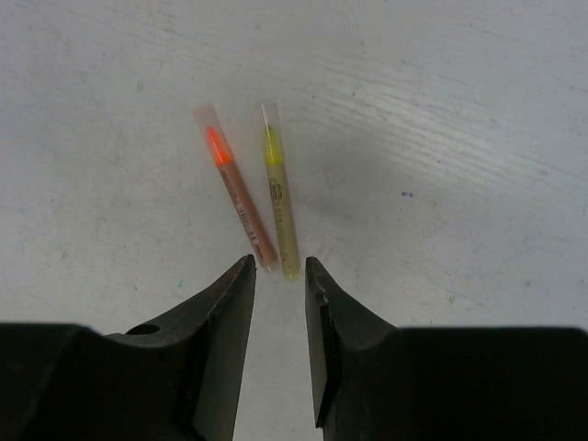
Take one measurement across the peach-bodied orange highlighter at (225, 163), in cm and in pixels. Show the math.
Actual size ≈ 12.0 cm
Edge pixels: (201, 107), (271, 267)
Size in the image = √((271 − 201)² + (267 − 107)²) = 175 px
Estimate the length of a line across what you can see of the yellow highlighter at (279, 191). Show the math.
Actual size ≈ 12.2 cm
Edge pixels: (266, 102), (292, 279)
Size in the image = √((292 − 266)² + (279 − 102)²) = 179 px
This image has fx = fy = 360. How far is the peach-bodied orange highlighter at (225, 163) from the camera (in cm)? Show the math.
Distance = focal length × actual size ÷ size in the image = 360 × 12.0 ÷ 175 = 24.7 cm
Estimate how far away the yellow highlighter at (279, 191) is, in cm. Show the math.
Distance = focal length × actual size ÷ size in the image = 360 × 12.2 ÷ 179 = 24.5 cm
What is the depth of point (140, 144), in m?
0.257
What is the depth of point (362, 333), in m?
0.075
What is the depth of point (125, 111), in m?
0.253
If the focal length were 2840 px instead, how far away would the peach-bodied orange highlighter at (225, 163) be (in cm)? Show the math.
Distance = focal length × actual size ÷ size in the image = 2840 × 12.0 ÷ 175 = 194.7 cm
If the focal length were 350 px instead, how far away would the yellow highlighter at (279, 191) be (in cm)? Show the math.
Distance = focal length × actual size ÷ size in the image = 350 × 12.2 ÷ 179 = 23.9 cm
